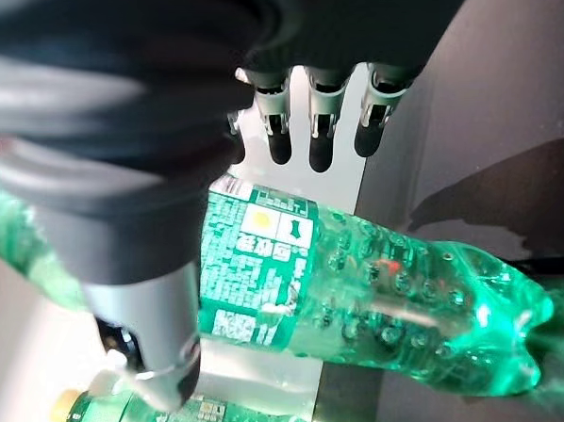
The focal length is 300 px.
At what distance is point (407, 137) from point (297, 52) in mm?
197

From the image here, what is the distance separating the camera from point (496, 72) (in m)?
0.172

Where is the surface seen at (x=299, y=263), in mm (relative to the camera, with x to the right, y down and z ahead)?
(5, 15, 83)

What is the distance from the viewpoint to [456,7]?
72mm

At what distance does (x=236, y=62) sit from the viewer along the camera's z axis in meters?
0.054

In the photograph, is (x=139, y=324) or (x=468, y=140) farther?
(x=468, y=140)

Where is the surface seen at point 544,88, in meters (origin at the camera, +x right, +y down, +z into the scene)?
(0.118, -0.055, 0.140)

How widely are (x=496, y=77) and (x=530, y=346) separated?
0.461ft

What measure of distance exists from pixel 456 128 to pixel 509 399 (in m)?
0.148

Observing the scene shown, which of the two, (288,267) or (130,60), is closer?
(130,60)

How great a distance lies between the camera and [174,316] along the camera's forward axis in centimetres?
6.5

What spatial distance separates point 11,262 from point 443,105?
9.46 inches

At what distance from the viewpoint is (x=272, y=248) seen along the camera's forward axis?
0.273 ft

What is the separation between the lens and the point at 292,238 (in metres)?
0.085

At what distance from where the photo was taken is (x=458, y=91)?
199 millimetres

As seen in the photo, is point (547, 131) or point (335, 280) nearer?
point (335, 280)

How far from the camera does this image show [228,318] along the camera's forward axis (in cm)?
8.2

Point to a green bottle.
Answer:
(365, 291)
